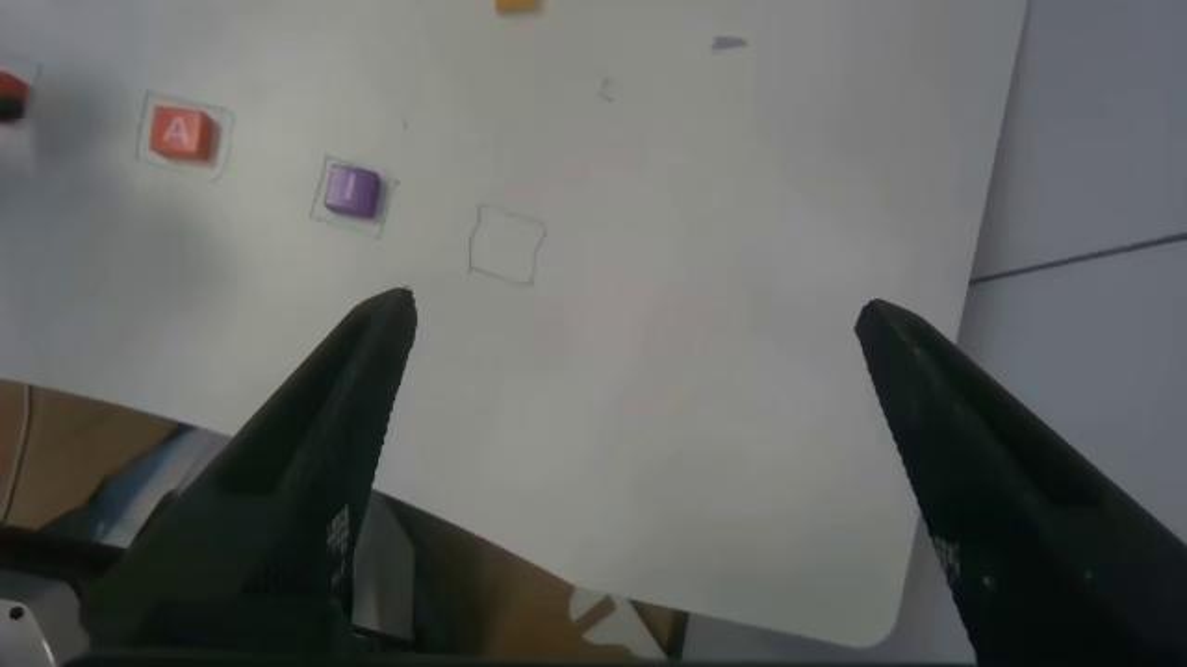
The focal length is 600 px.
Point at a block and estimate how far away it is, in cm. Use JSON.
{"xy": [182, 126], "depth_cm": 39.0}
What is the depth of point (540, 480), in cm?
42.8
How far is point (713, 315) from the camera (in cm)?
45.2
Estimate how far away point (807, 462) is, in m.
0.456
